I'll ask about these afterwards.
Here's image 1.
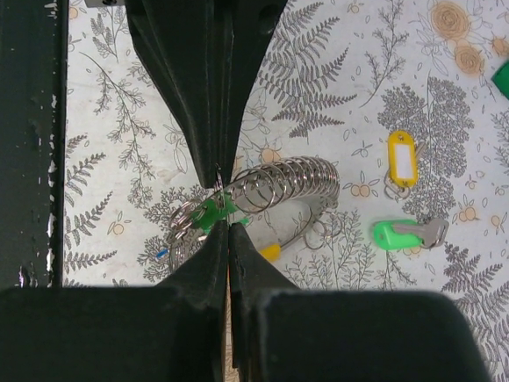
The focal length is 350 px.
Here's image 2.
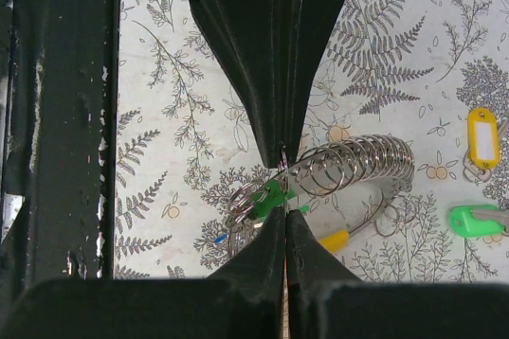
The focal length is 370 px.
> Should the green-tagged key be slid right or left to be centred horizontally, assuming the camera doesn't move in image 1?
left
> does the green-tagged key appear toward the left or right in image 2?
right
